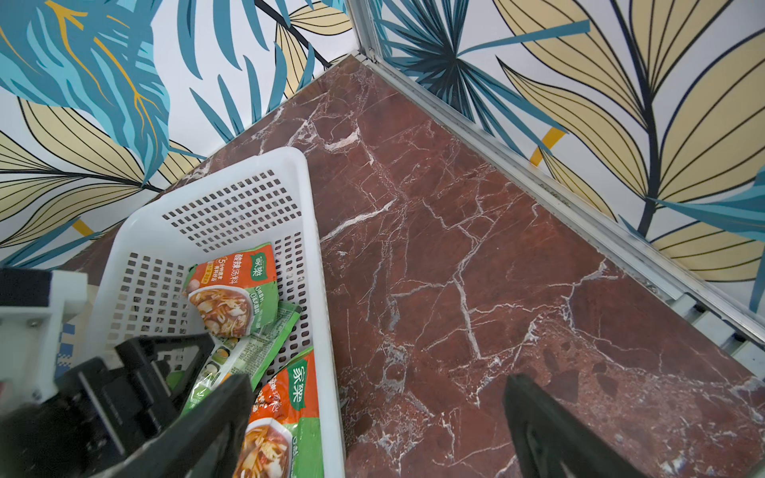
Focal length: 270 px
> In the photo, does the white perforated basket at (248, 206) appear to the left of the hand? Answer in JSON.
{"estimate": true}
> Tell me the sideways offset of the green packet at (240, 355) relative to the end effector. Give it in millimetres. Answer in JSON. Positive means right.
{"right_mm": -164}
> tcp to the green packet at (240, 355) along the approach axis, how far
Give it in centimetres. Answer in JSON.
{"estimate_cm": 16.4}
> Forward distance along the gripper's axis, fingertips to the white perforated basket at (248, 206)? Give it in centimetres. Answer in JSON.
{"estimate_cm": 27.6}
